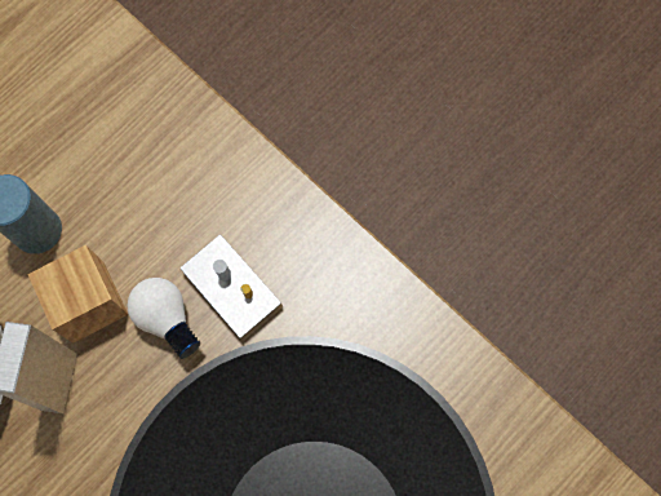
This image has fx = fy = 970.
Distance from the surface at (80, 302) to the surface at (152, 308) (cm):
4 cm
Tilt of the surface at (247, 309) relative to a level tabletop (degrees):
0 deg
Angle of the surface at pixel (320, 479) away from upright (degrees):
90 deg
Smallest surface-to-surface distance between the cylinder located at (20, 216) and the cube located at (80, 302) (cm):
3 cm
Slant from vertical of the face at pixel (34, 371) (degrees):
0 deg
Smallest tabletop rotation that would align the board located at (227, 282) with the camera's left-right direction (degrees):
49 deg
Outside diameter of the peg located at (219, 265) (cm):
1 cm
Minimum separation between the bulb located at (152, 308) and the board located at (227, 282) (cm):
1 cm
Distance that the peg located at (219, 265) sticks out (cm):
2 cm
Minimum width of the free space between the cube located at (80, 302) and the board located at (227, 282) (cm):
4 cm
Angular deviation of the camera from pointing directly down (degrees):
18 deg
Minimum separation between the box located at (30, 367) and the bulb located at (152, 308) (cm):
4 cm
